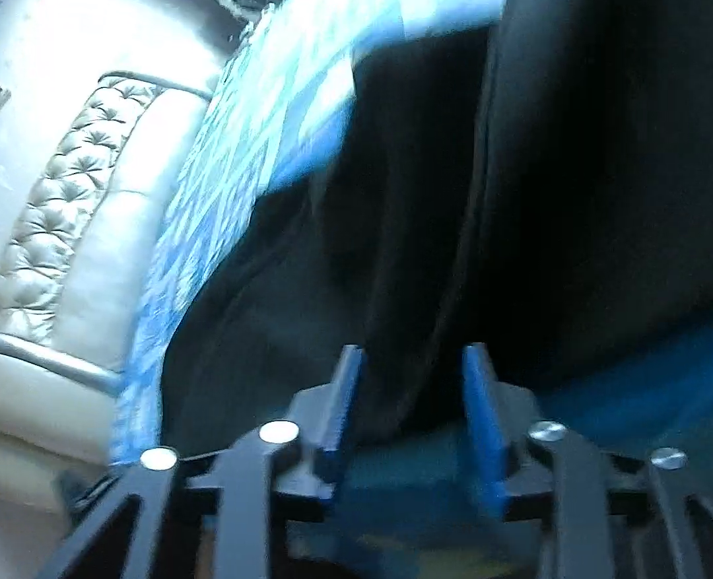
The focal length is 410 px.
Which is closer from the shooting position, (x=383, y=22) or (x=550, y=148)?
(x=550, y=148)

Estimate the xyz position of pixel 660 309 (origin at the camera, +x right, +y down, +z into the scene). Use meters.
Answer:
(0.105, 0.010, 0.113)

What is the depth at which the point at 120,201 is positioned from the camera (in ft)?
4.346

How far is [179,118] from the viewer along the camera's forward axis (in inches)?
63.47

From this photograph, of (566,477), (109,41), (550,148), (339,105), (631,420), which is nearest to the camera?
(566,477)

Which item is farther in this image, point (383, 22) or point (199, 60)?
point (199, 60)

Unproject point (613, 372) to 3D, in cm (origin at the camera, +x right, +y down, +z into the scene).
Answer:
(9.2, 3.3, 12.4)

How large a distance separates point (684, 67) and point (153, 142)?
5.910ft

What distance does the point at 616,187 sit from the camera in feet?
0.445

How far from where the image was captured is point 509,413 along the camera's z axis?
0.082 m

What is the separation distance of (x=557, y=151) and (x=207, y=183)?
95.3 centimetres

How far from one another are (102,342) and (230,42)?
236.0 cm

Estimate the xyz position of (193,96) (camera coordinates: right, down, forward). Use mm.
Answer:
(-836, -914, 1719)

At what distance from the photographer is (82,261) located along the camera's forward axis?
1.161 metres

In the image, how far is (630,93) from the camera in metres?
0.135

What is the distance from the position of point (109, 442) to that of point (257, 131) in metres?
0.958

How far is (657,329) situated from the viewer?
0.370 ft

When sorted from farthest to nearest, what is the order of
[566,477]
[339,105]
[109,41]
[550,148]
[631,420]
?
1. [109,41]
2. [339,105]
3. [550,148]
4. [631,420]
5. [566,477]

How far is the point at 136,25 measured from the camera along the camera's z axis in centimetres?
201.9

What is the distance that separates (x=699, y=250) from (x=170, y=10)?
3311 mm

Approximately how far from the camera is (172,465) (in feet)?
0.243

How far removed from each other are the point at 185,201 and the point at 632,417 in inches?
49.62

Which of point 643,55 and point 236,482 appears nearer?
point 236,482
